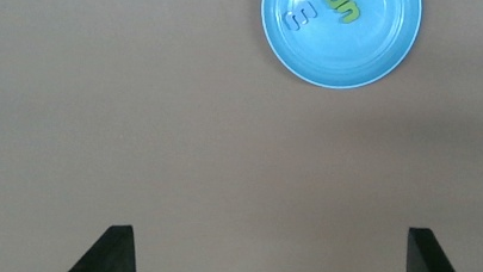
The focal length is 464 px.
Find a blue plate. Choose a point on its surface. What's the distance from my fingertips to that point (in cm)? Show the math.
Where the fingertips would meet: pixel (270, 253), depth ~ 16.4 cm
Blue plate: pixel (373, 45), depth ~ 60.0 cm
Forward = object depth - fingertip depth = 60.0 - 16.4 = 43.6 cm
Right of the fingertips ~ 10.7 cm
Down from the fingertips ~ -10.7 cm
Straight-line distance = sqrt(forward**2 + right**2 + down**2) = sqrt(43.6**2 + 10.7**2 + (-10.7)**2) = 46.2 cm
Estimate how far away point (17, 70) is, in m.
0.617
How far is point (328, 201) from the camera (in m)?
0.645
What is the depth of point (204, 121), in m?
0.627
